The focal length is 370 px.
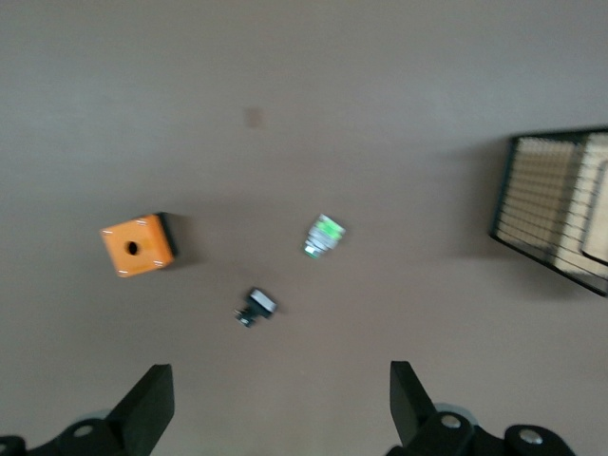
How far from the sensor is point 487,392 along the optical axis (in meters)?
0.637

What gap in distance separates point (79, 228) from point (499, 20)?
0.716 m

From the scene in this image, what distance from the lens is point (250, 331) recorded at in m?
0.634

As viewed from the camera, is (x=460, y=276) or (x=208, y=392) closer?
(x=460, y=276)

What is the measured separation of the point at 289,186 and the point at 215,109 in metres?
0.161

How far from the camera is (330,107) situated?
546 mm

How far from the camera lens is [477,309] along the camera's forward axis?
1.981 ft

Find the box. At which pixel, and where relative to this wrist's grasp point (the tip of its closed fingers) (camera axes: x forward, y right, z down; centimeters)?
[138,245], offset (38.6, -24.3, -4.2)

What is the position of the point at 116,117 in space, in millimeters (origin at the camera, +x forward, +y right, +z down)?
(564, -294, -177)

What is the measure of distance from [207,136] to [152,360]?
0.409 metres

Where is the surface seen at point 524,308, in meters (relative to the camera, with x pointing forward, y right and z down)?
(0.599, 0.357, 0.125)

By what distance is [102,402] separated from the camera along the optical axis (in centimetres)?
68.3

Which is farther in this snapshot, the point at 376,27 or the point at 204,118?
the point at 204,118

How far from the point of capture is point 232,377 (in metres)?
0.657

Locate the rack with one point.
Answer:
(556,209)

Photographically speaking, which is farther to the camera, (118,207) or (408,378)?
(118,207)

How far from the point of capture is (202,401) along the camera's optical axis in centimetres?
67.2

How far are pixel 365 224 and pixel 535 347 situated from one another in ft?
1.175

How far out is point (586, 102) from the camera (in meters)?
0.526
